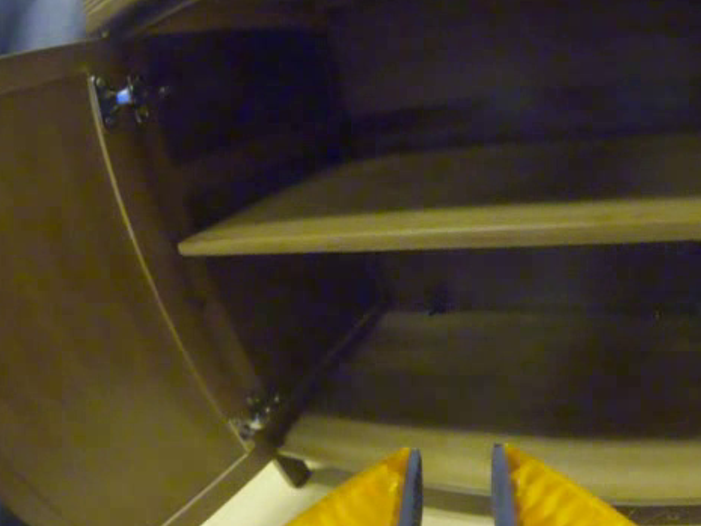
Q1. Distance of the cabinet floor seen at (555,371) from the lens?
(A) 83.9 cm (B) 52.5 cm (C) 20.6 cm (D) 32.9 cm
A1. B

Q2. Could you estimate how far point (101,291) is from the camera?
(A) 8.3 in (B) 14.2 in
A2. B

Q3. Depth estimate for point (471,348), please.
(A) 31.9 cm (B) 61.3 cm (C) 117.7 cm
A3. B

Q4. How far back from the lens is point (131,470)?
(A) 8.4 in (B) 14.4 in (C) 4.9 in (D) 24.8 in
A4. B

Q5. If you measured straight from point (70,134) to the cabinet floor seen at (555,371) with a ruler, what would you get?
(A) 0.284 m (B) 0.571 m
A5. B

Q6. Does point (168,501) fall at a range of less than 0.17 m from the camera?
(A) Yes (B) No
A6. B

